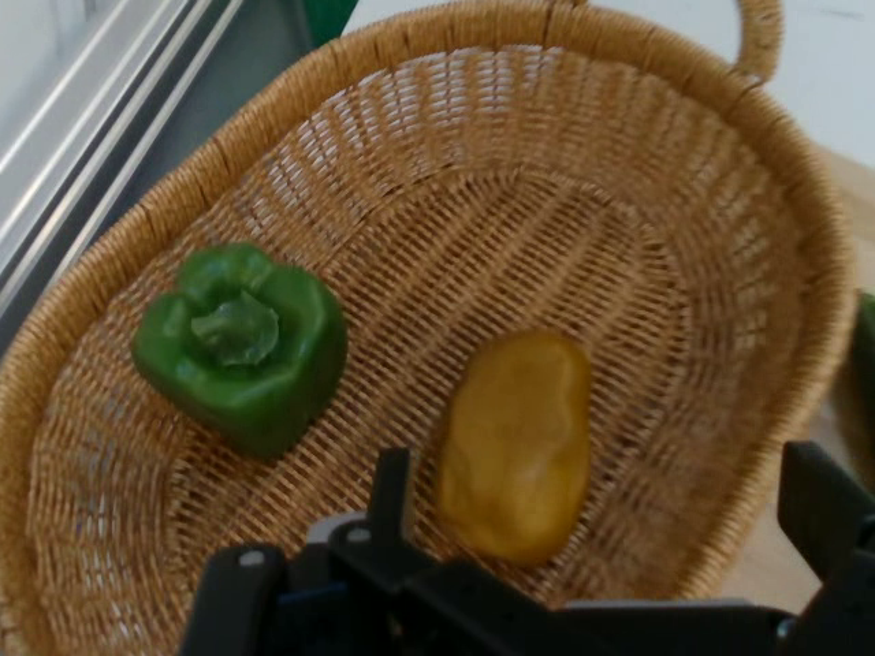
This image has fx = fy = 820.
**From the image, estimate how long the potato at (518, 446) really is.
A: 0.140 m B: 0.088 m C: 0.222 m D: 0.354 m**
B

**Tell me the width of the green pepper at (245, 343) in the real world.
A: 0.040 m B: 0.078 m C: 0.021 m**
B

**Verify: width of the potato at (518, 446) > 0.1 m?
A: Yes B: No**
B

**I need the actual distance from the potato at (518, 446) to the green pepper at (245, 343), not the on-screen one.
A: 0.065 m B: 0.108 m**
B

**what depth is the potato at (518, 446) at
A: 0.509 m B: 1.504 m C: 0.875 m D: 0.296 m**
D

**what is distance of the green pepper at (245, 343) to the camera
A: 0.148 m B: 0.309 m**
B

